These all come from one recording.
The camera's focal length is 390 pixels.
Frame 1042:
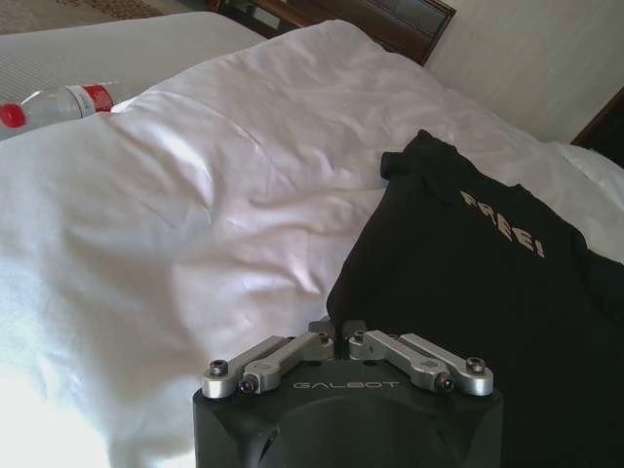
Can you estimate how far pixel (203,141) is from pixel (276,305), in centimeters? 18.3
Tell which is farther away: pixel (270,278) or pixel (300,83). pixel (300,83)
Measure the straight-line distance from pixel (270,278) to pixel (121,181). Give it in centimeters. 14.4
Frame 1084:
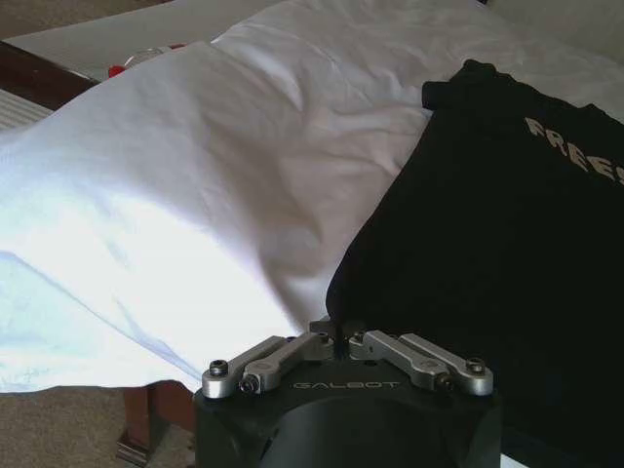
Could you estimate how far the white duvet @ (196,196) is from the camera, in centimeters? 25.4
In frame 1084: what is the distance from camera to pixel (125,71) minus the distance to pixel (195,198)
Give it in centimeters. 5.7
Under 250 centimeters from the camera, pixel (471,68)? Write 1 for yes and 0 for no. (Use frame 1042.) 0
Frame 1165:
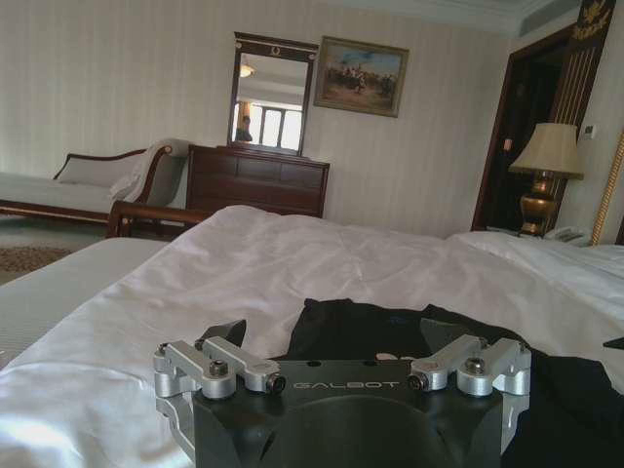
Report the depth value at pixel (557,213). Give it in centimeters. 262.5
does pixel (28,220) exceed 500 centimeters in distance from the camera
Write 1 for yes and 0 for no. 0
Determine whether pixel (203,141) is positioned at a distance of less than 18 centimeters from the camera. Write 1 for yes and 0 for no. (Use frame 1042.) 0
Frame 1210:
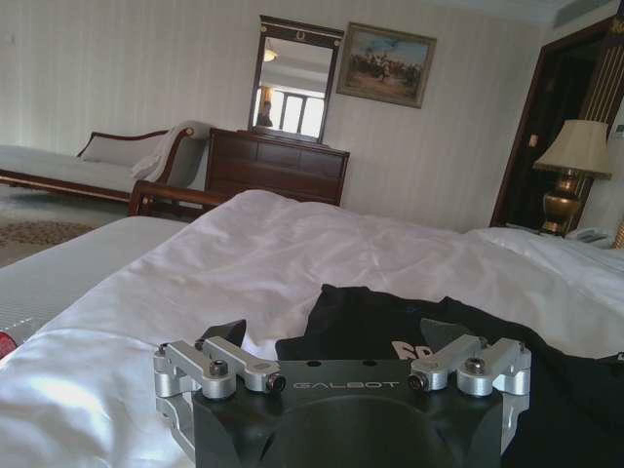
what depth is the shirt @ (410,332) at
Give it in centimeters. 59.2
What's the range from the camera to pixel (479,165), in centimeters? 363.6
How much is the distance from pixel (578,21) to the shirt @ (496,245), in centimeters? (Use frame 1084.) 365.4
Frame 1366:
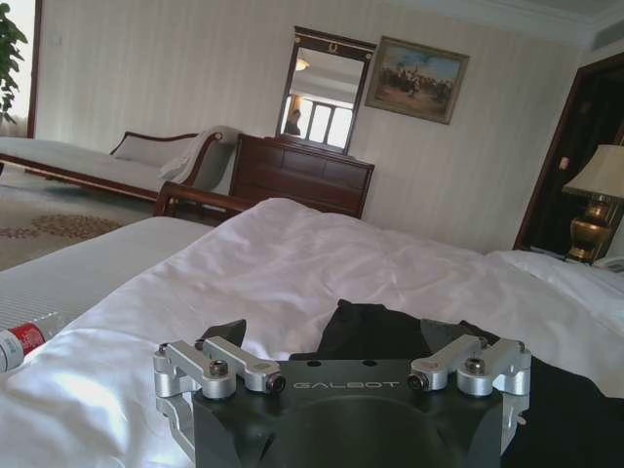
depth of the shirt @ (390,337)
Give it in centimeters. 60.1
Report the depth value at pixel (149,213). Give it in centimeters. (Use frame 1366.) 332.6
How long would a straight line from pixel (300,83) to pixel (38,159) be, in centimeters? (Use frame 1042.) 53.2
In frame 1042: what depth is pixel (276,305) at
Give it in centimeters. 32.1
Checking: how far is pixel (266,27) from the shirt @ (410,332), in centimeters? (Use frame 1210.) 337.2
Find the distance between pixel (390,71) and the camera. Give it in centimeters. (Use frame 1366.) 341.2
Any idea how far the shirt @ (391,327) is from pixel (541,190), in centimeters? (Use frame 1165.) 230.5
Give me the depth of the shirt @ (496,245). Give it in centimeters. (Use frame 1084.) 33.4
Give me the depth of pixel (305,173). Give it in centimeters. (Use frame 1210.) 319.3
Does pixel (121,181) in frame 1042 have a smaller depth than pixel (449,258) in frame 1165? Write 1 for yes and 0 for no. 1
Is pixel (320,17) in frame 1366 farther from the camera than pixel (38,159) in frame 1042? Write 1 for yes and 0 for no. 1
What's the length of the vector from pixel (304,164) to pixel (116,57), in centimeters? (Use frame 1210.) 195.6
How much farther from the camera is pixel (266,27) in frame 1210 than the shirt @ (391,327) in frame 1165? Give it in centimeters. 262.0
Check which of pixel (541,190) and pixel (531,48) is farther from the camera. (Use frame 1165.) pixel (531,48)
